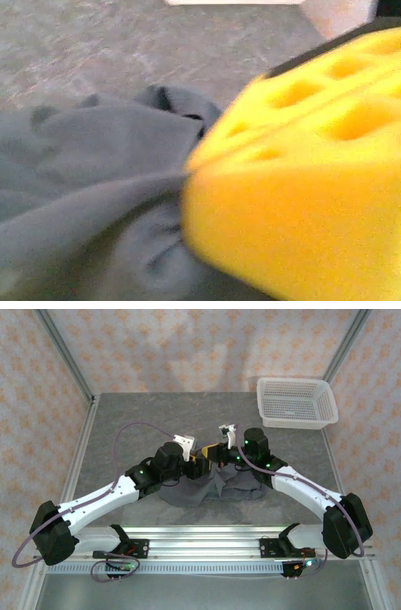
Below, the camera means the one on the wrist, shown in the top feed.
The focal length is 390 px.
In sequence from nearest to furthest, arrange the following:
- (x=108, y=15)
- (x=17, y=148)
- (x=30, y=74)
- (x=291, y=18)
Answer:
(x=17, y=148) → (x=30, y=74) → (x=108, y=15) → (x=291, y=18)

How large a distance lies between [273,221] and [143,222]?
25 millimetres

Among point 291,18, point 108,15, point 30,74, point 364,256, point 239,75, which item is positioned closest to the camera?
point 364,256

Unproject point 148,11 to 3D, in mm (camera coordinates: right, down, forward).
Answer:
(-62, -166, 472)

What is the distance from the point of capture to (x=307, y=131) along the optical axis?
0.065 metres

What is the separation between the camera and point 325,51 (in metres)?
0.093

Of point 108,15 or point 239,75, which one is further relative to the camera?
point 239,75

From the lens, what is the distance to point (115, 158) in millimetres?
282

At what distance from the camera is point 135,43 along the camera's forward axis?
1.418ft

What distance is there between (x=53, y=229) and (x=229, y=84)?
420mm

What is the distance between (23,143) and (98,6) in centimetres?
23.9

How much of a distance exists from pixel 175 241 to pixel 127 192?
1.3cm

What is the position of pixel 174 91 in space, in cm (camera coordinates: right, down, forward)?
(-2.3, -5.0, 34.0)

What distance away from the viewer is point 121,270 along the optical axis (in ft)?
0.228

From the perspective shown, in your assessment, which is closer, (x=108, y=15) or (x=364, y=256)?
(x=364, y=256)

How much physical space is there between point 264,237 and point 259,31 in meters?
0.540

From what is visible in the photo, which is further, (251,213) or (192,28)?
(192,28)

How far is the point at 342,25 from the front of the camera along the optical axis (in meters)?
0.682

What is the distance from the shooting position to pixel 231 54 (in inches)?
19.96

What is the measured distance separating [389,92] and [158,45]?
403 millimetres

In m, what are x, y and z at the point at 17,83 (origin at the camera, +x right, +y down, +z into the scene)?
(-0.162, -0.059, 0.335)

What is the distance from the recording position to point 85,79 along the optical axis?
1.225ft

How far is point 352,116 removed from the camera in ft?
0.220
